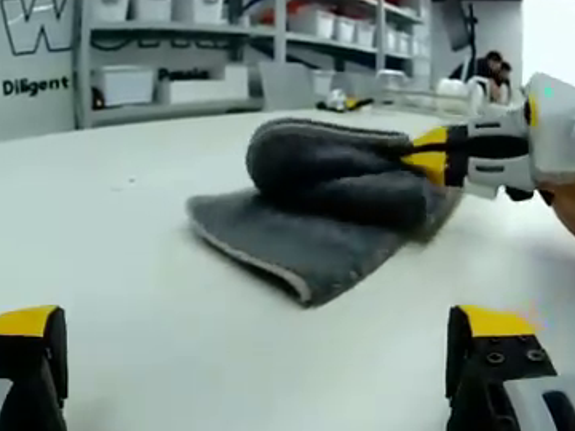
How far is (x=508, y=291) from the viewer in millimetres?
208

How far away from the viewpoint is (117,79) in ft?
6.24

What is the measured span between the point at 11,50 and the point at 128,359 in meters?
2.64

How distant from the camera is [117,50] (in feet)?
7.07

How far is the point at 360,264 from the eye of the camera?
0.24 meters

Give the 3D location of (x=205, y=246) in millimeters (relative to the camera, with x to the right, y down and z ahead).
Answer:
(-67, 26, 272)

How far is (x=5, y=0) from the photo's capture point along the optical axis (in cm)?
139.2

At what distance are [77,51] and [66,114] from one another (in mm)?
485

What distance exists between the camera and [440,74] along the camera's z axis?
5.13m

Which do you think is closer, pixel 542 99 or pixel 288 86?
pixel 542 99

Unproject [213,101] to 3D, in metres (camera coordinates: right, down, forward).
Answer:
(-0.555, -0.852, 2.401)

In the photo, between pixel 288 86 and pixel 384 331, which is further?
pixel 288 86

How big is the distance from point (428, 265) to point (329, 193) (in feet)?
0.36

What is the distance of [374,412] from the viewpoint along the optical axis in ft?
0.43

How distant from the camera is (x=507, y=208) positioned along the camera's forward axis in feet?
1.17

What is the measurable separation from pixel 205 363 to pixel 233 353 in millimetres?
16

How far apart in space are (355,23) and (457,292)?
3.58 metres

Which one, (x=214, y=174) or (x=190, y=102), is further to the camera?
(x=190, y=102)

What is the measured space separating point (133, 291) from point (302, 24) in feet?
10.57

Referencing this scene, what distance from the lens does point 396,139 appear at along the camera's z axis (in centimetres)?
30.2

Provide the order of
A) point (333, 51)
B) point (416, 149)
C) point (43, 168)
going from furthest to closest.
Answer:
point (333, 51) > point (43, 168) > point (416, 149)

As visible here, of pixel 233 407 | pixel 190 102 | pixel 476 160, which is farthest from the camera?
pixel 190 102

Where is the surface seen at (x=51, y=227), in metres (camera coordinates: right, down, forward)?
(-0.228, 0.020, 0.275)
